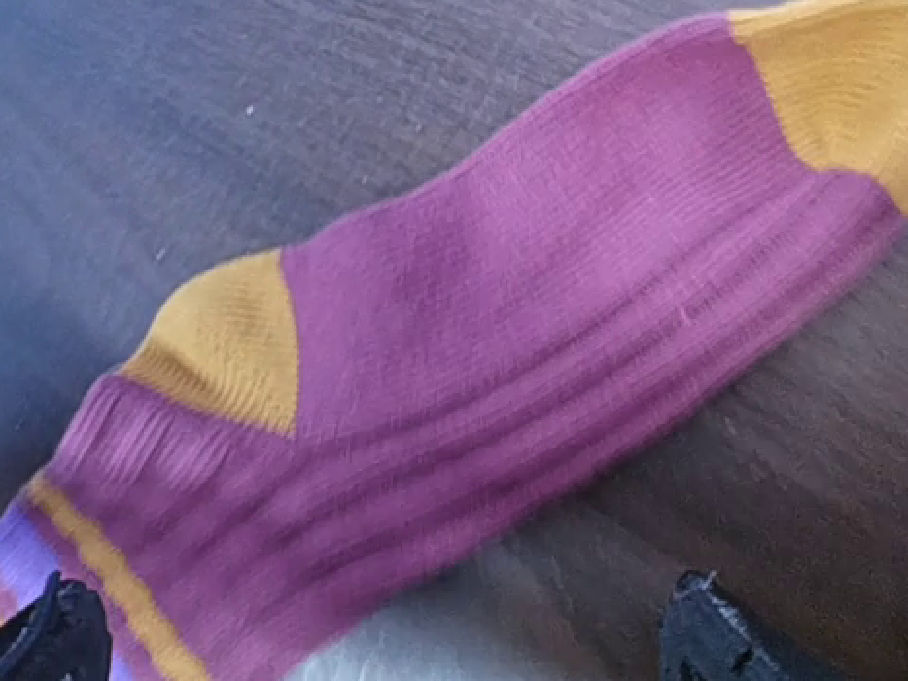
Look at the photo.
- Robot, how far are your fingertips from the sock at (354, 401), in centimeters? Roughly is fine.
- The fingertips are 5 cm from the sock at (354, 401).
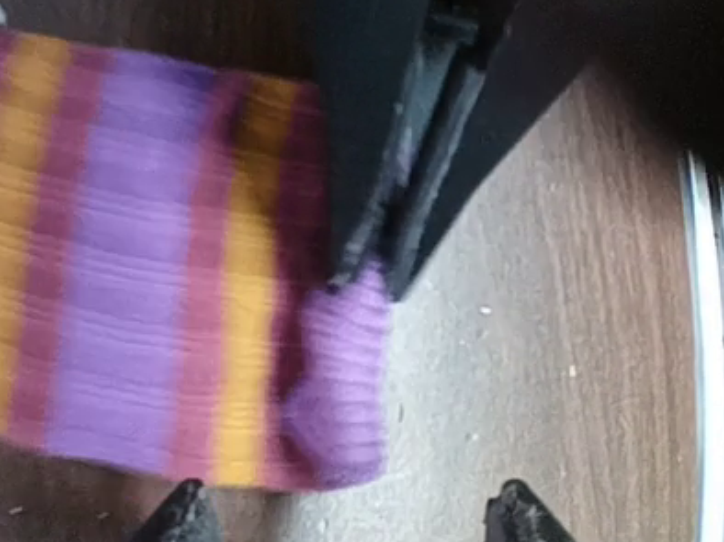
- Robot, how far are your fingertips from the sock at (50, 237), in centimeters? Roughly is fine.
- The fingertips are 8 cm from the sock at (50, 237).
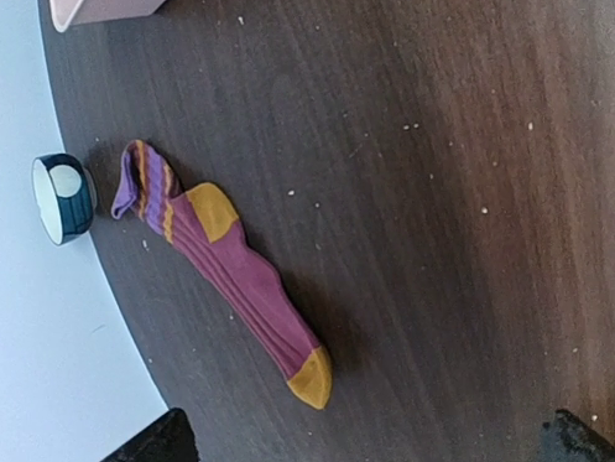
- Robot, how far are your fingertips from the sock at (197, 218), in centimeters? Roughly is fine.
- The fingertips are 26 cm from the sock at (197, 218).
